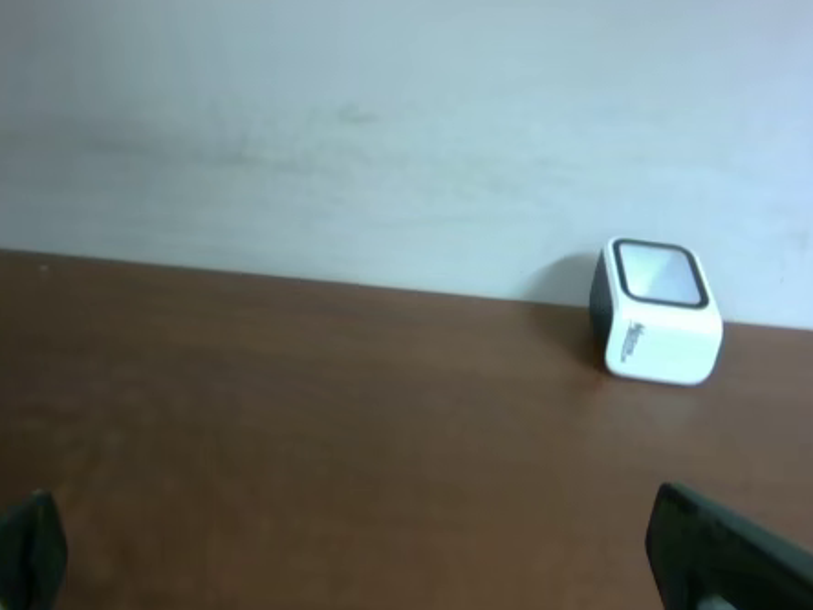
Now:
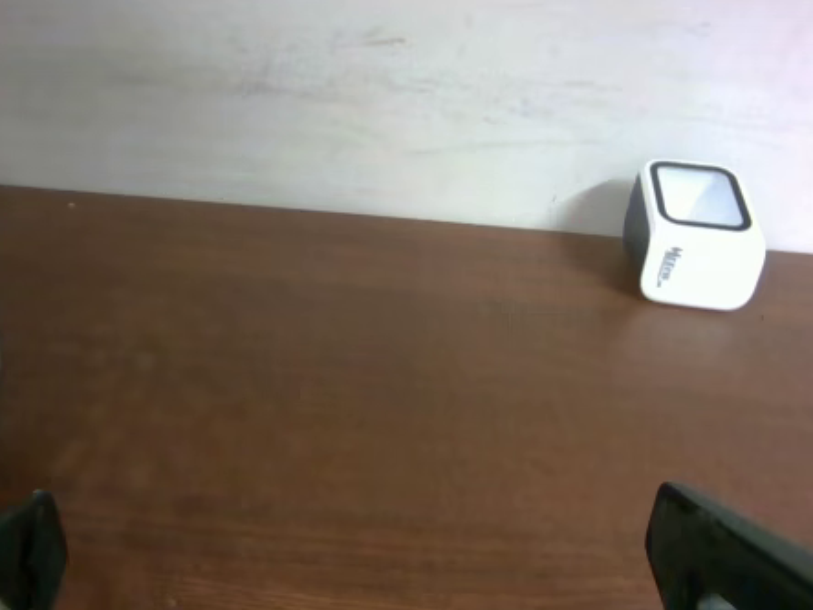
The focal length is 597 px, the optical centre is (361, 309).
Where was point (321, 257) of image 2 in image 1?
[294, 327]
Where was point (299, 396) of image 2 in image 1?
[269, 477]
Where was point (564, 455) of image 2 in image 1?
[534, 539]
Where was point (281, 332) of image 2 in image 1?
[252, 407]
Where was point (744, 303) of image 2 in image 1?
[704, 378]
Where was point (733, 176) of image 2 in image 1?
[690, 254]
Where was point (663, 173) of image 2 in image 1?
[625, 250]
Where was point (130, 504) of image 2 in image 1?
[93, 599]
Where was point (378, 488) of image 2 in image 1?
[347, 578]
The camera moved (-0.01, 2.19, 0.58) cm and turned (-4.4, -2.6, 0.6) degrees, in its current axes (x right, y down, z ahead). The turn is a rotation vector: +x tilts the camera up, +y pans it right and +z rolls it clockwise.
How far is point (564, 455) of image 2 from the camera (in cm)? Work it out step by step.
Match in image 1: (534, 539)
Lens distortion: small
Corrected for the turn = (534, 539) rotated by (4.4, 2.6, -0.6) degrees = (561, 489)
Disparity in y = 489 − 455 = 34 px
Pixels from centre = 489 − 309 = 180 px
Depth = (focal length × move down − pixels from centre × move ahead) / disparity = (597 × 2.19 − 180 × 0.58) / 34 = (1307.43 − 104.4) / 34 = 1203.03 / 34 = 35.4 cm
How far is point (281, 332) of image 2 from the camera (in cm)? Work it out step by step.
Match in image 1: (252, 407)
Lens distortion: small
Corrected for the turn = (252, 407) rotated by (4.4, 2.6, -0.6) degrees = (281, 361)
Disparity in y = 361 − 332 = 29 px
Pixels from centre = 361 − 309 = 52 px
Depth = (focal length × move down − pixels from centre × move ahead) / disparity = (597 × 2.19 − 52 × 0.58) / 29 = (1307.43 − 30.16) / 29 = 1277.27 / 29 = 44.0 cm
